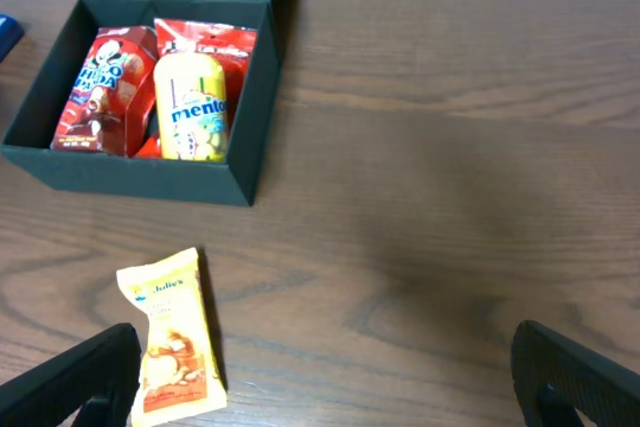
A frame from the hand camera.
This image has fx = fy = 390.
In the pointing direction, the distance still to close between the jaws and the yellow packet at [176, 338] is 15.3 cm.
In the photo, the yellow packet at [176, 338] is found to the left of the gripper.
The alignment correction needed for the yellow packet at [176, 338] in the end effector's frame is 11.1 cm left and 13.8 cm down.
